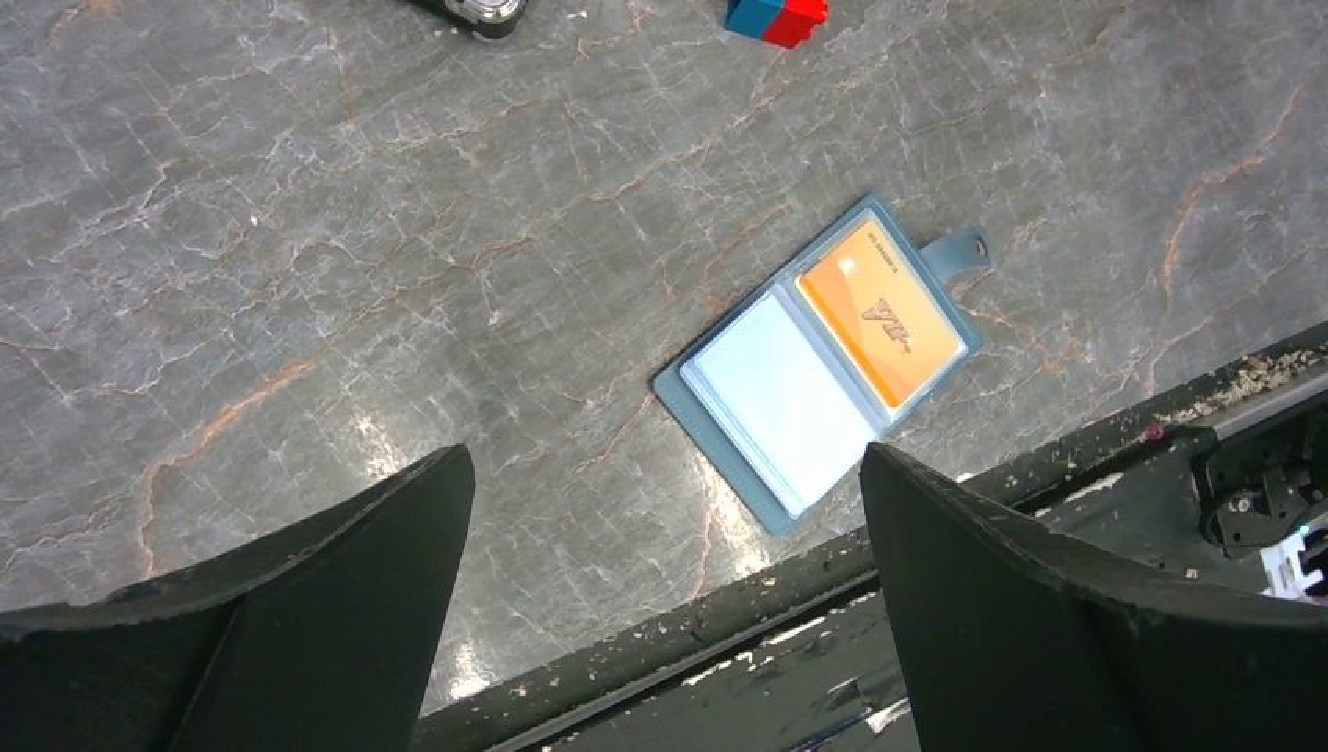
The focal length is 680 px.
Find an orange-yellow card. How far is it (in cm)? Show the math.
Location: (869, 296)
Endpoints: (833, 248), (931, 379)
Apparent size = √((931 − 833)² + (379 − 248)²) = 164 px
Physical size ≈ 8.7 cm
Distance = focal length × physical size / apparent size = 680 × 8.7 / 164 = 36.1 cm
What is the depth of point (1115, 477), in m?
0.402
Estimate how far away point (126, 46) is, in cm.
27.3
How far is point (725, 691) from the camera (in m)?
0.338
